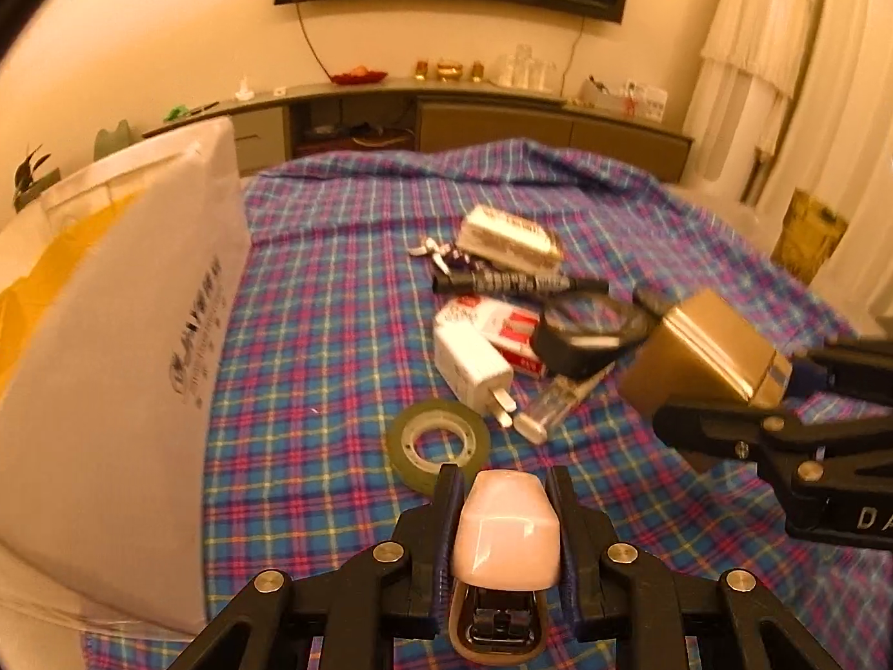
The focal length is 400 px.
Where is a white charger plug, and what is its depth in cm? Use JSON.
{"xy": [468, 361], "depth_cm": 18.9}
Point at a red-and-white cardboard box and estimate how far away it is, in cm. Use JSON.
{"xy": [507, 326], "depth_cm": 23.1}
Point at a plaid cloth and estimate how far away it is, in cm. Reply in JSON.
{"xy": [328, 352], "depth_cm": 22.0}
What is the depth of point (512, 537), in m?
0.081
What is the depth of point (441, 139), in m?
1.245
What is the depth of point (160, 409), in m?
0.117
